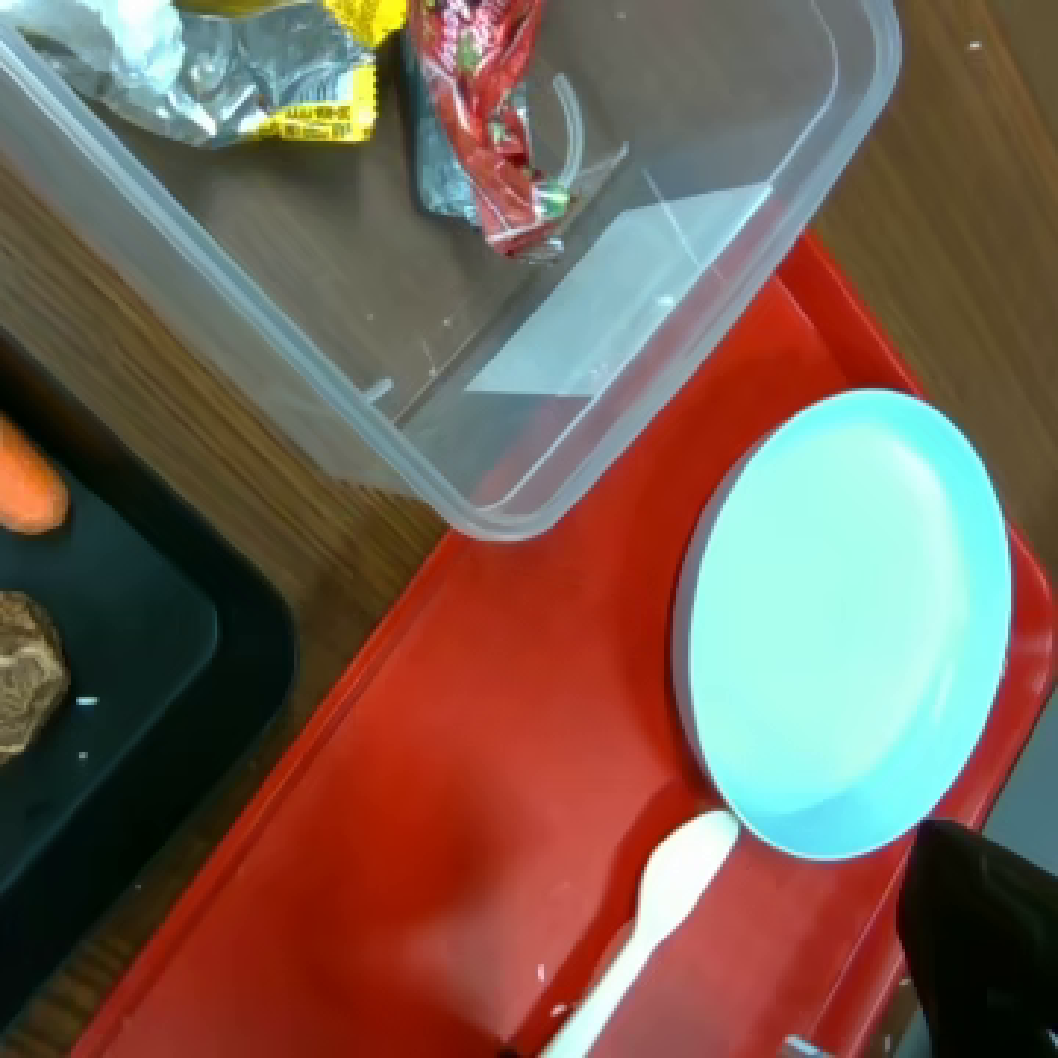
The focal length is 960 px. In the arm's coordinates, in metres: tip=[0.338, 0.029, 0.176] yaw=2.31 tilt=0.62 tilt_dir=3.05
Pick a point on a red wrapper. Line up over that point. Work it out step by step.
Red wrapper: at (468, 60)
Going straight down, the gripper lands at: (125, 619)
Gap right in the image ~ 0.095 m
Gap up in the image ~ 0.164 m
Image right, in the arm's axes = (cos(yaw), sin(yaw)) = (cos(2.31), sin(2.31)) = (-0.674, 0.739)
Image up, in the arm's axes = (-sin(yaw), cos(yaw)) = (-0.739, -0.674)
Move = gap right * image right + gap up * image up = 0.095 * (-0.674, 0.739) + 0.164 * (-0.739, -0.674) = (-0.185, -0.040) m
New position = tip + move = (0.338, 0.029) + (-0.185, -0.040) = (0.153, -0.011) m
Length of the move = sqrt((-0.185)**2 + (-0.040)**2) = 0.189 m
Lined up to begin with (within 0.02 m)? 0.189 >= 0.02, so no
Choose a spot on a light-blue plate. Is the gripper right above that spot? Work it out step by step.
Light-blue plate: at (847, 589)
Going straight down, the gripper lands at: (125, 619)
Gap right in the image ~ 0.286 m
Gap up in the image ~ -0.004 m
Image right, in the arm's axes = (cos(yaw), sin(yaw)) = (cos(2.31), sin(2.31)) = (-0.674, 0.739)
Image up, in the arm's axes = (-sin(yaw), cos(yaw)) = (-0.739, -0.674)
Move = gap right * image right + gap up * image up = 0.286 * (-0.674, 0.739) + (-0.004) * (-0.739, -0.674) = (-0.190, 0.214) m
New position = tip + move = (0.338, 0.029) + (-0.190, 0.214) = (0.148, 0.243) m
Length of the move = sqrt((-0.190)**2 + 0.214**2) = 0.286 m
Lined up (within 0.02 m)? 0.286 >= 0.02, so no
